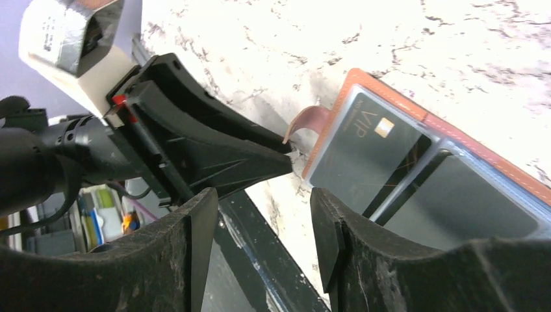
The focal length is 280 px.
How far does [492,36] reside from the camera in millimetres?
138

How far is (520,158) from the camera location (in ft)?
0.448

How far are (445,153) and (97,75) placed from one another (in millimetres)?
208

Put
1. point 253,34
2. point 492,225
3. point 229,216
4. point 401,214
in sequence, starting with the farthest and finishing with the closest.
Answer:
1. point 229,216
2. point 253,34
3. point 401,214
4. point 492,225

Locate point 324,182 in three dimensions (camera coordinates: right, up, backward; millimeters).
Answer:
(38, -20, -226)

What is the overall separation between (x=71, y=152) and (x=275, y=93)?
0.568 feet

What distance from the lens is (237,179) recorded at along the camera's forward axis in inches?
8.59

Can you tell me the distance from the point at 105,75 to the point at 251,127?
0.342 feet

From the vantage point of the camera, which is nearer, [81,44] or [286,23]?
[81,44]

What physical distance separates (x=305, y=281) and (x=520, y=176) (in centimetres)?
20.4

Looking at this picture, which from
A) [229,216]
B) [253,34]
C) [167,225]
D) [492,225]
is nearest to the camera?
[167,225]

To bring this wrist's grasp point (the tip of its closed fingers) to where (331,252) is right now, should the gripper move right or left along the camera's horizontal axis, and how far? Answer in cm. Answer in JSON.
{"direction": "right", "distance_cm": 2.6}

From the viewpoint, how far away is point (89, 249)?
1.883 meters

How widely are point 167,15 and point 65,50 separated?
355mm

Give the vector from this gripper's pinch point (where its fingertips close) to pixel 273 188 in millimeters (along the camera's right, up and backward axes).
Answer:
(3, -13, -146)

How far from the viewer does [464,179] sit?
147mm

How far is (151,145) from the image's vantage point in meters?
0.190

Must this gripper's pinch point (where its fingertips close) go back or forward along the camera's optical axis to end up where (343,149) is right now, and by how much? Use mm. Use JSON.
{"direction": "forward", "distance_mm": 57}

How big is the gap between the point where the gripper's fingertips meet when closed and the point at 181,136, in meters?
0.072

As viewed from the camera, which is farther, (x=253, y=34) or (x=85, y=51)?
(x=253, y=34)

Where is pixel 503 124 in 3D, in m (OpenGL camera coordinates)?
(0.113, 0.017, -0.140)

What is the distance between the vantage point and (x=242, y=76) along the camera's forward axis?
0.310 meters

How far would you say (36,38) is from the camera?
14.4 cm

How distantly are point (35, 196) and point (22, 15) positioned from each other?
50.4cm

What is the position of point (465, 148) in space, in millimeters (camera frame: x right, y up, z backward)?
(103, 5, -153)

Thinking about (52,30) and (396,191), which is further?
(396,191)

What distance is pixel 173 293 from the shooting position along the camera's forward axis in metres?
0.083
